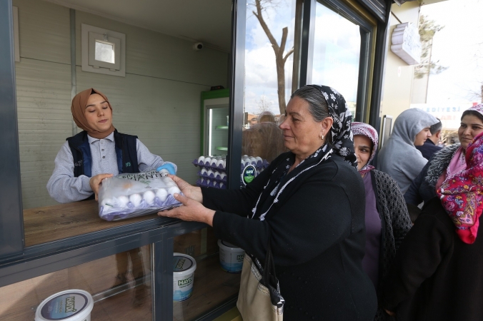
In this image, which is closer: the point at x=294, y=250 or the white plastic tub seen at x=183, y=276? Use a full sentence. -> Between the white plastic tub seen at x=183, y=276 and the point at x=294, y=250, the nearer to the camera turns out to be the point at x=294, y=250.
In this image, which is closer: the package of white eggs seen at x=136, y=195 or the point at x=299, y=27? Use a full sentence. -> Between the point at x=299, y=27 and the package of white eggs seen at x=136, y=195, the nearer to the camera turns out to be the package of white eggs seen at x=136, y=195.
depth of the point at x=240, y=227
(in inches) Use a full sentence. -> In camera coordinates, the point at x=240, y=227 has a depth of 43.8 inches.
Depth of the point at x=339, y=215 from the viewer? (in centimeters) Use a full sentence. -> The range from the camera to the point at x=339, y=215 is 107.5 centimeters.
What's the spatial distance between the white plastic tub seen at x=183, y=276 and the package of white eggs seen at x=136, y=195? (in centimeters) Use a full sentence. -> A straight line from the white plastic tub seen at x=183, y=276 to the package of white eggs seen at x=136, y=195 would be 52.0 centimeters long.
